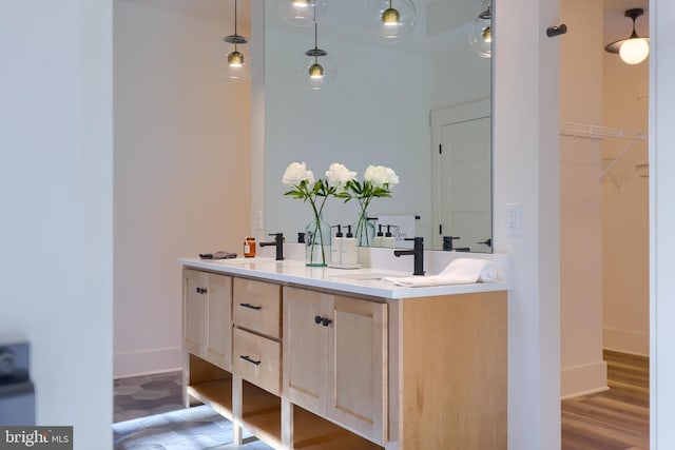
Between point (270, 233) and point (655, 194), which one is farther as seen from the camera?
point (270, 233)

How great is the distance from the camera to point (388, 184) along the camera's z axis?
2773mm

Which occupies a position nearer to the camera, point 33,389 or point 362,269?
point 33,389

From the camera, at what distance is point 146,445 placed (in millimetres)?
2793

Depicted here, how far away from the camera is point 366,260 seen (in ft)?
9.44

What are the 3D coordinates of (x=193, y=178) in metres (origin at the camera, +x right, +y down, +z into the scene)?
(-1.05, -0.34, 4.35)

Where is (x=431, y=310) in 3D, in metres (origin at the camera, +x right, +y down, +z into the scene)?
(0.32, 0.29, 2.01)

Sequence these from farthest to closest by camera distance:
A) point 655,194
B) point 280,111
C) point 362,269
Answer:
1. point 280,111
2. point 362,269
3. point 655,194

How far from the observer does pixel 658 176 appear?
48.3 inches

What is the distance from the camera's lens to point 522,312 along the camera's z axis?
2.21 meters

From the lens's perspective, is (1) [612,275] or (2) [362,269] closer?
(2) [362,269]

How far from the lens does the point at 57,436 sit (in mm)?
375

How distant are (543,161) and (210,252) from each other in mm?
2830

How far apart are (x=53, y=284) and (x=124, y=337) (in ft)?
13.1

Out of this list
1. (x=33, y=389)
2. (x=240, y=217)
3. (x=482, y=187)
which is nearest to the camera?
(x=33, y=389)

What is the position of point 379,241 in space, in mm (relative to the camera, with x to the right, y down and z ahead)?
(201, 81, 2865)

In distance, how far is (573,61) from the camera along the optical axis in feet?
12.0

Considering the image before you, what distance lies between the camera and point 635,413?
10.7 ft

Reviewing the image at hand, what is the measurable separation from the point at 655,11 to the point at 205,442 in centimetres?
256

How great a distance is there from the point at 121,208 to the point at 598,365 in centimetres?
331

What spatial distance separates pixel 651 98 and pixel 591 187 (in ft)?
8.73

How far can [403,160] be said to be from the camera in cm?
281

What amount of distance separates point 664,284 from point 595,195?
9.01ft
